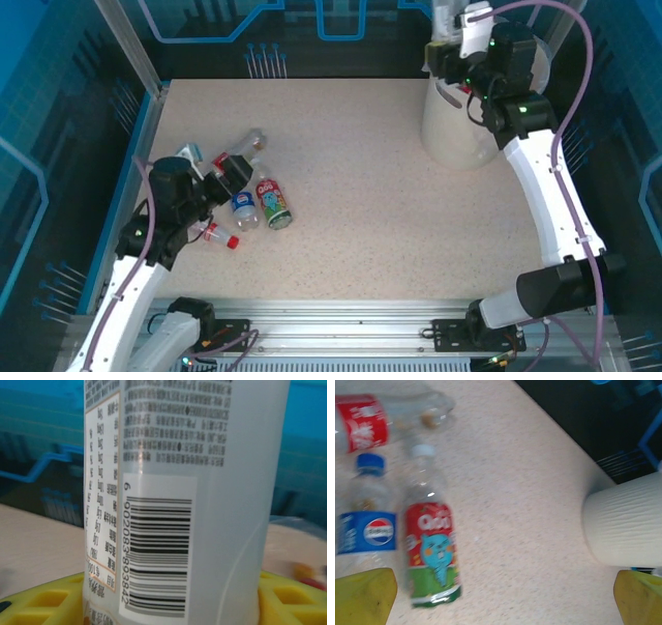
How far from the surface at [553, 606] is the small bottles at pixel [430, 545]? Reply in plain English.
=> Around 323 millimetres.
Looking from the camera, how much further away is the bin at pixel [636, 528] than the surface at [524, 600]? Reply in plain English.
=> Close to 86 millimetres.
Say which is nearer to the lens: the small bottles at pixel [430, 545] or the surface at [553, 606]. Reply in plain English.
=> Pretty sure it's the small bottles at pixel [430, 545].
Find how much deeper the surface at [505, 435] is than the surface at [359, 511] in this image. Reply in plain English.
=> The gap is 256 millimetres.
